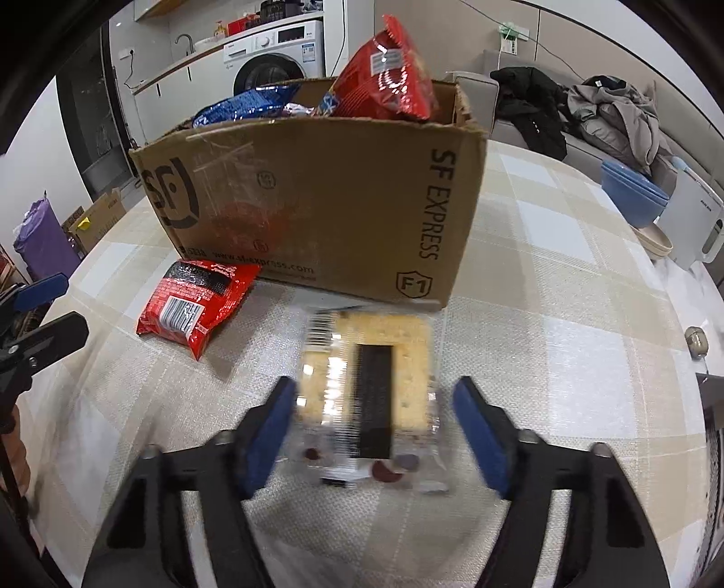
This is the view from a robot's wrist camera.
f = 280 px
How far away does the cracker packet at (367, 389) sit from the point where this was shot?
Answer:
Approx. 11.1 centimeters.
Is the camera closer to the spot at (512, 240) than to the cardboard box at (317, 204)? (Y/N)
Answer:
N.
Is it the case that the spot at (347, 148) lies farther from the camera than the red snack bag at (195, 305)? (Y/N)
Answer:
N.
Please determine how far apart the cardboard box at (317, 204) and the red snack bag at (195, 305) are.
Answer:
Approx. 8.6 centimeters.
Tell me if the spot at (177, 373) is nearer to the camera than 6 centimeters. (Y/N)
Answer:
N.
